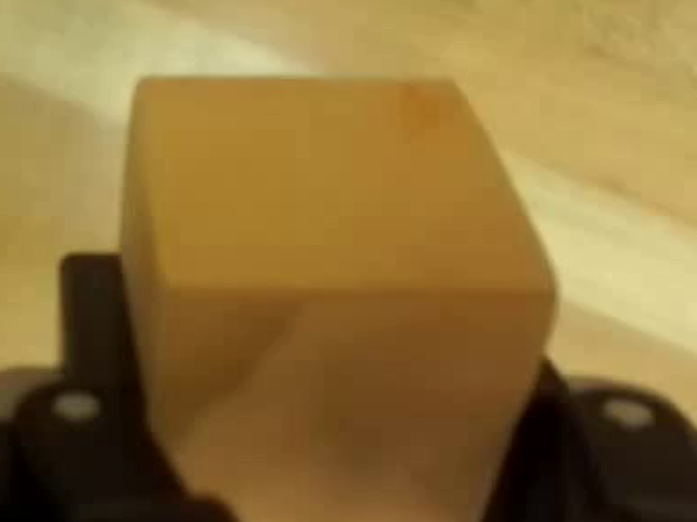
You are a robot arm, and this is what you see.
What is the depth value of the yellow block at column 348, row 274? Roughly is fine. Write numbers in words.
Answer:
One hundred twenty millimetres
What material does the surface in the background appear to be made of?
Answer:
Light-coloured wood
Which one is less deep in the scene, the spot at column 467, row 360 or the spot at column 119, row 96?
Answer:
The spot at column 467, row 360
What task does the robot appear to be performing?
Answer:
The robot appears to be grasping a block.
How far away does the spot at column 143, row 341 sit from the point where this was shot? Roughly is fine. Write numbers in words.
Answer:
One hundred thirty-two millimetres
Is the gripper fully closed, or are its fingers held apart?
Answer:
Partly open, fingers held apart
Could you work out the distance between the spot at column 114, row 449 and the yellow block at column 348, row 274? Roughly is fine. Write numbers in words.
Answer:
Twenty-six millimetres
